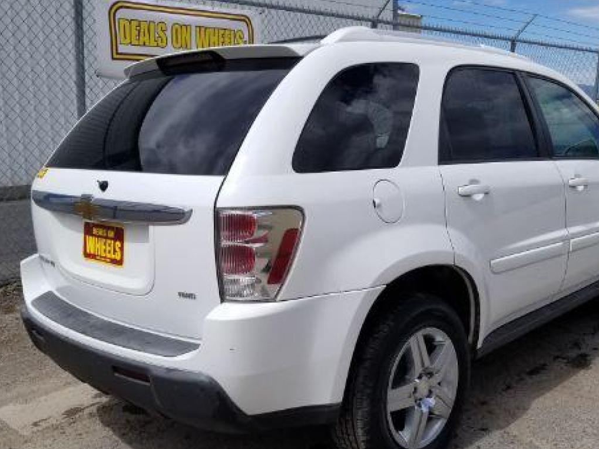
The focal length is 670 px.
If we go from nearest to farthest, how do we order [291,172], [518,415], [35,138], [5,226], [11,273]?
[291,172]
[518,415]
[11,273]
[5,226]
[35,138]

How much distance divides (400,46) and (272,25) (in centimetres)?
1061

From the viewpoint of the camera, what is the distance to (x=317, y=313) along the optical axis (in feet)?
7.50

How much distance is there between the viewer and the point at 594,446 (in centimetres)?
296

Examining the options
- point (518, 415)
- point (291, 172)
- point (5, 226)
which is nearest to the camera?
point (291, 172)

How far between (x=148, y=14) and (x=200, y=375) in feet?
13.9

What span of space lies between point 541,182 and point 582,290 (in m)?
0.90

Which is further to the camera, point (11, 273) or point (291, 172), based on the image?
point (11, 273)

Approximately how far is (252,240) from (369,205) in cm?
50

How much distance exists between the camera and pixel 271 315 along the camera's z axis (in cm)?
220

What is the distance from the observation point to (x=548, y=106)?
12.4ft

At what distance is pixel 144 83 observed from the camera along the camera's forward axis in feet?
9.98

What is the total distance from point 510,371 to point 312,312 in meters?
2.02

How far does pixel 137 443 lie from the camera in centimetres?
312

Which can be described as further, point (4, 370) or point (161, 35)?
point (161, 35)

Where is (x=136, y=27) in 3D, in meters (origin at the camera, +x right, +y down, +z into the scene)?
(-1.35, -1.63, 5.60)

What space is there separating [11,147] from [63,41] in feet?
6.24

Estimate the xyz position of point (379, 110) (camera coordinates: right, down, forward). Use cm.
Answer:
(32, -46, 270)

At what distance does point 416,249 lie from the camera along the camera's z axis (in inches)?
101

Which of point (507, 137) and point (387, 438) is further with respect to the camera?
point (507, 137)

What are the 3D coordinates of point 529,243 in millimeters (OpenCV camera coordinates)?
(1140, 93, 3303)

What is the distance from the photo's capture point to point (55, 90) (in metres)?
11.3

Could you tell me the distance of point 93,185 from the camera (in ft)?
8.79
